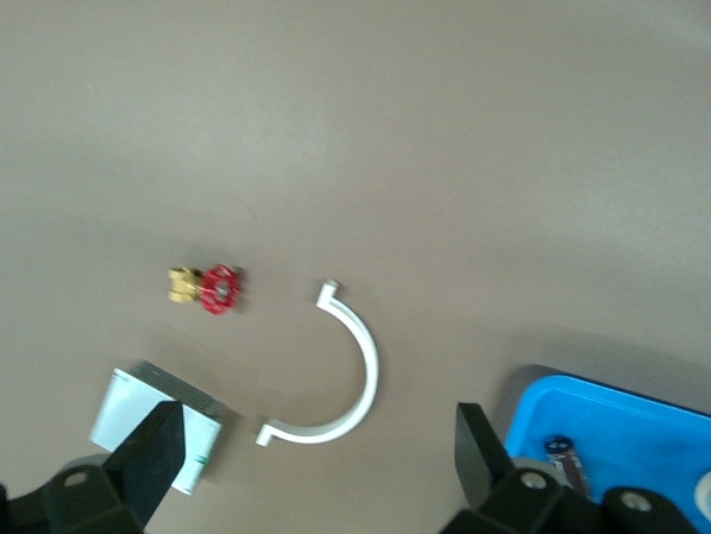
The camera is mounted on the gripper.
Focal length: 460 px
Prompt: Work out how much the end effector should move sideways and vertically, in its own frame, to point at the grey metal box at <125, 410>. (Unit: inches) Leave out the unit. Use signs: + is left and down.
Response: [9.4, 5.6]

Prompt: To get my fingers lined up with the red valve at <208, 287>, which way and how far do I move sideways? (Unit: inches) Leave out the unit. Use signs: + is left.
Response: 5.2

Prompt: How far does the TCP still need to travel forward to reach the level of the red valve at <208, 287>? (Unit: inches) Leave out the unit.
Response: 12.0

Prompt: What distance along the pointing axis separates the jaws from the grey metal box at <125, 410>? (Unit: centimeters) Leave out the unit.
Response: 33.3

